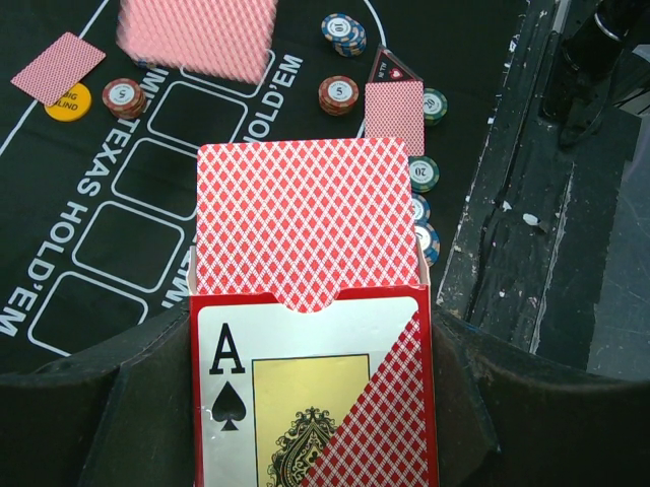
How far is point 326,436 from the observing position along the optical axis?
0.333 feet

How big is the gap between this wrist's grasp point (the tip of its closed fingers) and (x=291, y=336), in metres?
0.05

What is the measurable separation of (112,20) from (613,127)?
0.60 metres

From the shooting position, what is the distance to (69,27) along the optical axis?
46.0cm

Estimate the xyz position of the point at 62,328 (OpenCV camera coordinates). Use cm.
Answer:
(-23.7, 7.6, 36.6)

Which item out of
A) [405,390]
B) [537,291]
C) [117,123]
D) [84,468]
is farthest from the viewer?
[117,123]

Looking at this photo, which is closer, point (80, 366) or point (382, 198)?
point (80, 366)

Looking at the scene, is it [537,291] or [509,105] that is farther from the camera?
[509,105]

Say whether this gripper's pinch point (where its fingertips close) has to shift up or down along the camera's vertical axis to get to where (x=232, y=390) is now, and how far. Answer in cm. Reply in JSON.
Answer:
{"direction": "down", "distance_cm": 1.9}

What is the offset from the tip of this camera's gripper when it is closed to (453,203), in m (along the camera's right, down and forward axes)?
(0.146, -0.064, 0.272)

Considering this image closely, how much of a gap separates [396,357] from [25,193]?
1.455 feet

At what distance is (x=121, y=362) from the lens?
77 millimetres

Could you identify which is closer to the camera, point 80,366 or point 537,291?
point 80,366

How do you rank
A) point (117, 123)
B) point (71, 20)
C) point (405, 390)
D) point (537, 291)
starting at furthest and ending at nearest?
point (71, 20), point (117, 123), point (537, 291), point (405, 390)

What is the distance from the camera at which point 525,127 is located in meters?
0.46

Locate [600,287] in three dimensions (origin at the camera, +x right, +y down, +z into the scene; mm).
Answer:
(291, 42, 404)

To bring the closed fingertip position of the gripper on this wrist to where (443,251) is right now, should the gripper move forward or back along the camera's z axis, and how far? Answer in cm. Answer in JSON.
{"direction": "forward", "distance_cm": 25.7}

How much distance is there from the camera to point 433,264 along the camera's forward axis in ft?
1.32

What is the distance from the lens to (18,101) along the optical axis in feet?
1.41

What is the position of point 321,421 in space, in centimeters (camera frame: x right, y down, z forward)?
(0.1, 4.5, 10.2)

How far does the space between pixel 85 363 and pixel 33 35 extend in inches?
21.41

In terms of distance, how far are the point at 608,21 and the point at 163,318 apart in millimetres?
522

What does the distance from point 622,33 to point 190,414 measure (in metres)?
0.53

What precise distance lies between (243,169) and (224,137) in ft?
1.10

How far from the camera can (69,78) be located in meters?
0.44

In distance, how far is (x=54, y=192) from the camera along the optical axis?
40.2 centimetres

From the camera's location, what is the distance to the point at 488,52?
1.579 ft
